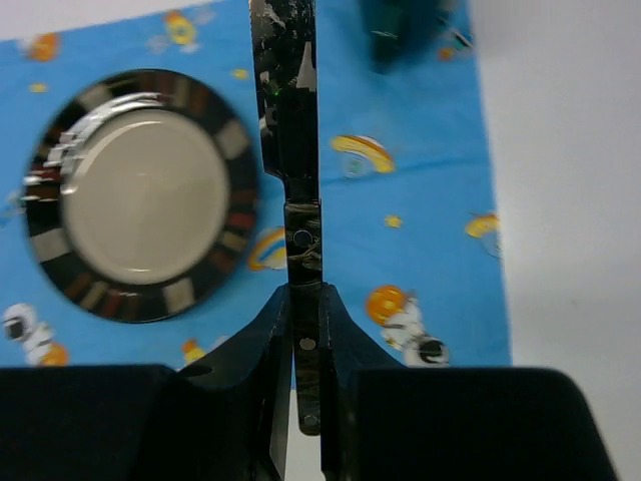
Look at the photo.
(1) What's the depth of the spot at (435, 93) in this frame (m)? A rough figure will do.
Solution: about 0.34 meters
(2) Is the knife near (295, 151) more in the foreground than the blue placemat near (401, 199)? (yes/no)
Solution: yes
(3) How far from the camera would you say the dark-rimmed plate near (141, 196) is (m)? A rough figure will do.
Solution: about 0.36 meters
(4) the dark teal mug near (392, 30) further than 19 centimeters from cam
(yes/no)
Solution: yes
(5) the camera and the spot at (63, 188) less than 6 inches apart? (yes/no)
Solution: no
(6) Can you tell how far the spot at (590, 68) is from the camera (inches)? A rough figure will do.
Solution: about 13 inches
